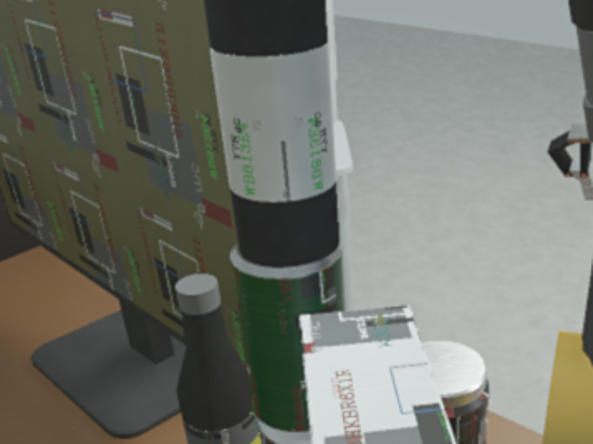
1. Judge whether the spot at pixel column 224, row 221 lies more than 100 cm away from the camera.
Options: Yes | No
No
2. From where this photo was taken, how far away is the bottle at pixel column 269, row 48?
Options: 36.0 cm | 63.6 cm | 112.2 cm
36.0 cm
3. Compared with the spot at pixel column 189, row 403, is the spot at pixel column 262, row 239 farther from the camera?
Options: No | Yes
No
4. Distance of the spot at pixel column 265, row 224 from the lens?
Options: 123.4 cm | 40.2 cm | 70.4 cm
40.2 cm
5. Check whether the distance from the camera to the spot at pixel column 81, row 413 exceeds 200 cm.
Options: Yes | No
No
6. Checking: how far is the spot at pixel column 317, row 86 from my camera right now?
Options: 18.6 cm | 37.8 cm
37.8 cm
